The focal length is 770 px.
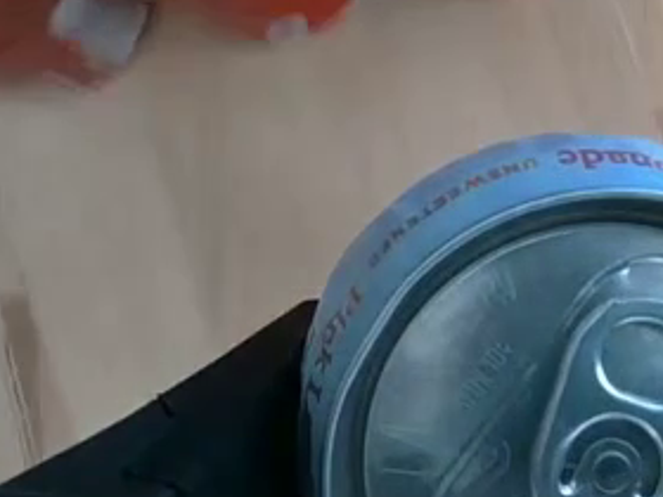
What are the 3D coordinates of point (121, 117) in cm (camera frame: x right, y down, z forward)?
(-9.8, -6.5, 40.2)

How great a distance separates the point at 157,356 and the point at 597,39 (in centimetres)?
26.5

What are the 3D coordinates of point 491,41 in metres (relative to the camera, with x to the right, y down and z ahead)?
(0.078, -0.102, 0.366)

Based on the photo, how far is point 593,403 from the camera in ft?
0.24

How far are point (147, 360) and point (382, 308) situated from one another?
1.124 feet

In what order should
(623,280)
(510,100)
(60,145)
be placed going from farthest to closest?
(60,145)
(510,100)
(623,280)

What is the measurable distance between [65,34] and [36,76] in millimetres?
21

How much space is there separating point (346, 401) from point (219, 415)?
12 millimetres

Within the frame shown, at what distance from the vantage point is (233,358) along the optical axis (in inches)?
3.56

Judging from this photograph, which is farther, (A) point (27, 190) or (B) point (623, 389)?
(A) point (27, 190)

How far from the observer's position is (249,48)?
38.9 cm

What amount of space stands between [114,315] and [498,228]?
354mm

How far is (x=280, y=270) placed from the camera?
390 mm

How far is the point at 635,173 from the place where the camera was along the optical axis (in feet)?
0.24

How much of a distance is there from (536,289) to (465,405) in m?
0.01

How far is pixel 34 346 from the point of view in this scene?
1.356 feet

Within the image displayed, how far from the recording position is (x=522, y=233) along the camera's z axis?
7.3cm

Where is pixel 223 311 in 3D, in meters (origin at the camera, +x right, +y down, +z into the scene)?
(-0.049, 0.030, 0.396)

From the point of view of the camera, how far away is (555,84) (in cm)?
36.1

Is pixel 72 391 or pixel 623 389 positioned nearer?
pixel 623 389

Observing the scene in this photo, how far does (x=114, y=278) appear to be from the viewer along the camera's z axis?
405 millimetres

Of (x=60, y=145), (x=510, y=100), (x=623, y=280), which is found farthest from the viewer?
(x=60, y=145)
